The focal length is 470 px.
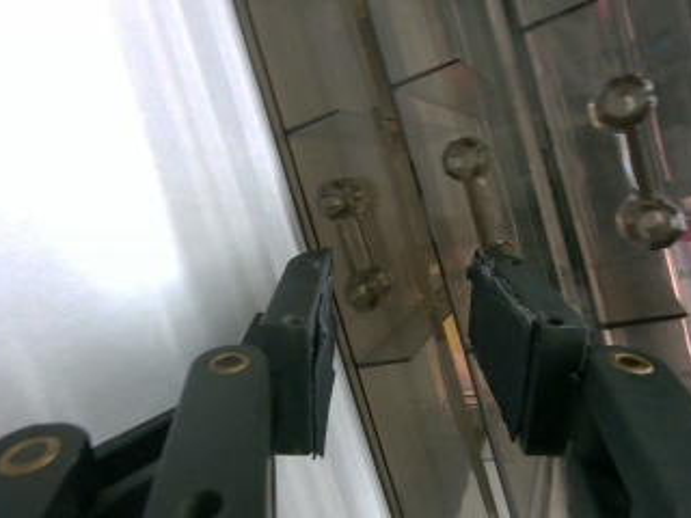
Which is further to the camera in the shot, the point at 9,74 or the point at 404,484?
the point at 404,484

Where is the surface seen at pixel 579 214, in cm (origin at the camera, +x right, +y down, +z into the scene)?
(5.3, -1.0, 10.4)

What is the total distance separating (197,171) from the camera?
109mm

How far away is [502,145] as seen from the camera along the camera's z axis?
10.9 centimetres

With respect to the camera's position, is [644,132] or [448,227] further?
[448,227]

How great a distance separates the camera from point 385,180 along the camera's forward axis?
12.3 centimetres

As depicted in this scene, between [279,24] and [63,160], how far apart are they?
0.237 ft

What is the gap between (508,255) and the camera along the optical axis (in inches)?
4.11

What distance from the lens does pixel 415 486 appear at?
0.448ft

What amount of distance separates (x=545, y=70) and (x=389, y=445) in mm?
109

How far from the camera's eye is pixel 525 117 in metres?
0.105

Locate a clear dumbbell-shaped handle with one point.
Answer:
(353, 244)

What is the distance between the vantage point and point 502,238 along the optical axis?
11.1 centimetres

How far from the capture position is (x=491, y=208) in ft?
0.365

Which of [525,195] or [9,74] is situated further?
[525,195]

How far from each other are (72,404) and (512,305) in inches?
2.87

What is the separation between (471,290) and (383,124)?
0.165 feet

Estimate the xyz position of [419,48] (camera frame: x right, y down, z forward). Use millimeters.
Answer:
(18, -51, 113)
